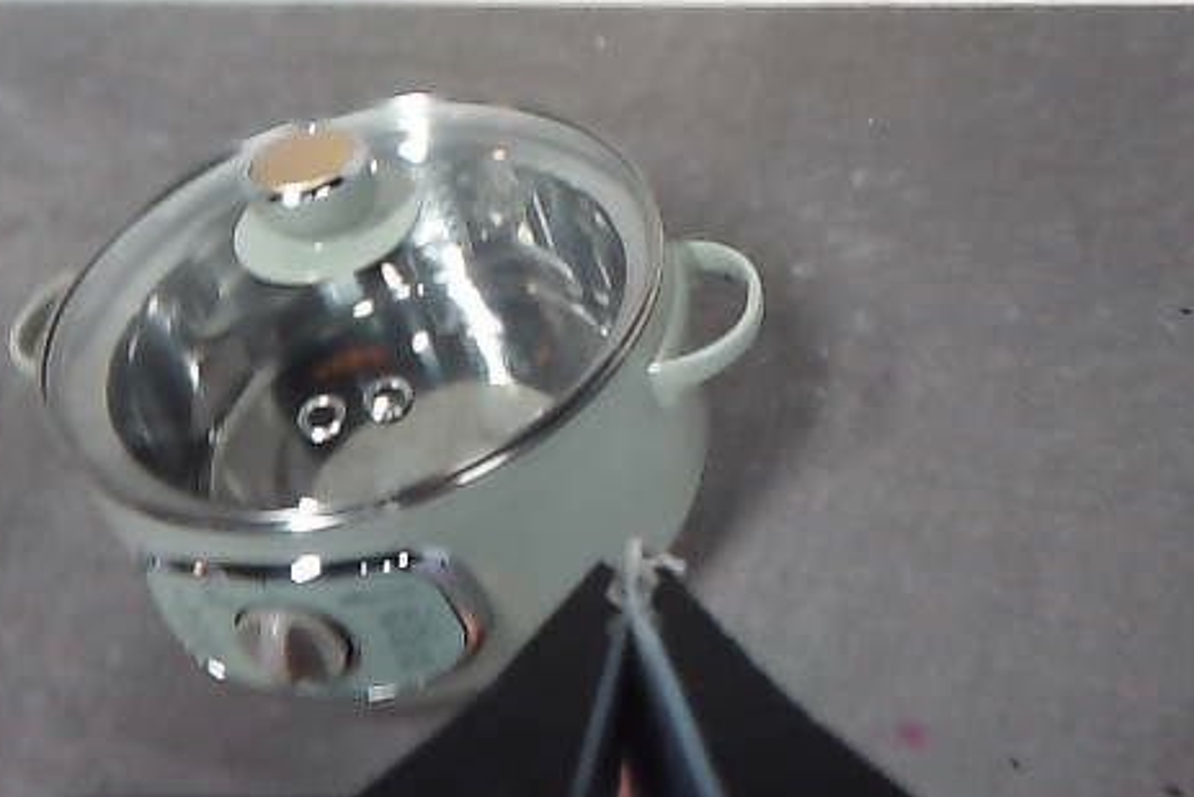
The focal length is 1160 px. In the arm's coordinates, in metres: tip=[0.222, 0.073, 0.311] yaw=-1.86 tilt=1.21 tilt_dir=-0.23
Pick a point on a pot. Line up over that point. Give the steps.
Pot: at (429, 496)
Spot straight below the gripper: below the picture
Gap right in the picture ≈ -0.088 m
Gap up in the picture ≈ 0.163 m
Picture right, in the arm's axes = (cos(yaw), sin(yaw)) = (cos(-1.86), sin(-1.86)) = (-0.285, -0.958)
Picture up, in the arm's axes = (-sin(yaw), cos(yaw)) = (0.958, -0.285)
Move = gap right × picture right + gap up × picture up = -0.088 × (-0.285, -0.958) + 0.163 × (0.958, -0.285) = (0.181, 0.038) m
Goal = tip + move = (0.222, 0.073) + (0.181, 0.038) = (0.403, 0.111) m
Distance to move = √(0.181² + 0.038²) = 0.185 m
Lined up before the move (within 0.02 m)? 0.185 ≥ 0.02, so no
